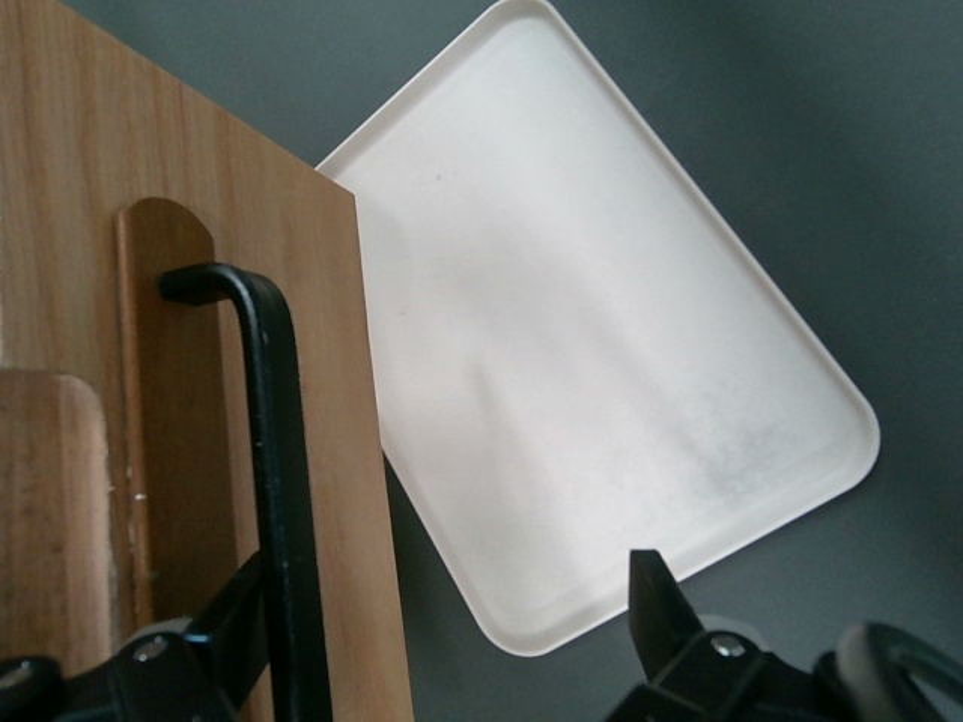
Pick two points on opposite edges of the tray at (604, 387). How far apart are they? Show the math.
True span: about 38.6 cm
Edge pixels: (365, 123), (711, 562)
Span in the image = sqrt((711 - 365)^2 + (562 - 123)^2) = 559 px
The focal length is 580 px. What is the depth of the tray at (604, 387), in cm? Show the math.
Depth = focal length * true span / span in the image = 580 * 38.6 / 559 = 40.1 cm
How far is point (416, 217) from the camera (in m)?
0.425
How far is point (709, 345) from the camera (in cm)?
35.0
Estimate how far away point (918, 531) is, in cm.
30.9
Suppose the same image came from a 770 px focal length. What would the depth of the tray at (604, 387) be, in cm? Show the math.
Depth = focal length * true span / span in the image = 770 * 38.6 / 559 = 53.2 cm
